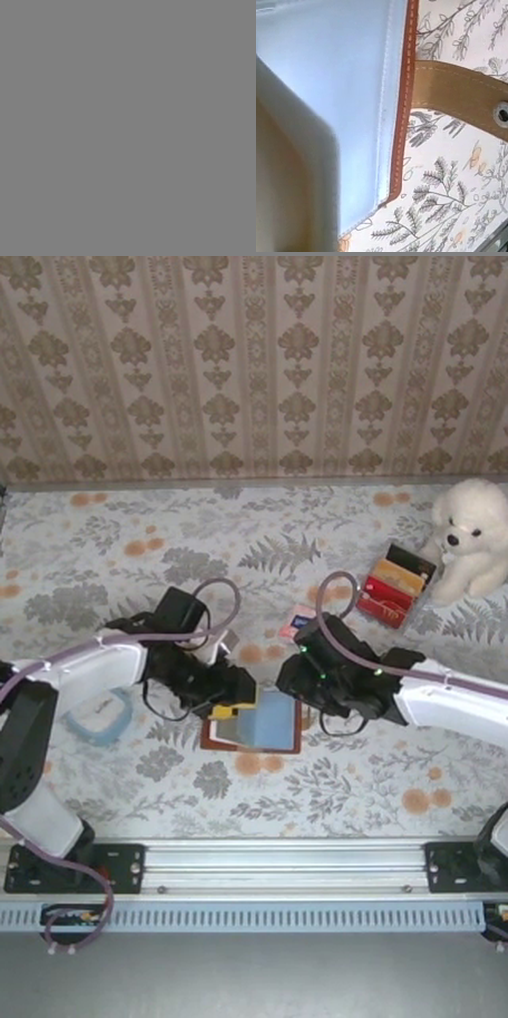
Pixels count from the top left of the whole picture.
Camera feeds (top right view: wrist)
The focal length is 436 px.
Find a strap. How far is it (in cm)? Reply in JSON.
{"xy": [471, 99], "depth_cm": 16.1}
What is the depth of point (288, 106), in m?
0.074
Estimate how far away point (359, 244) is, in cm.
20.3
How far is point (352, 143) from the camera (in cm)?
16.0
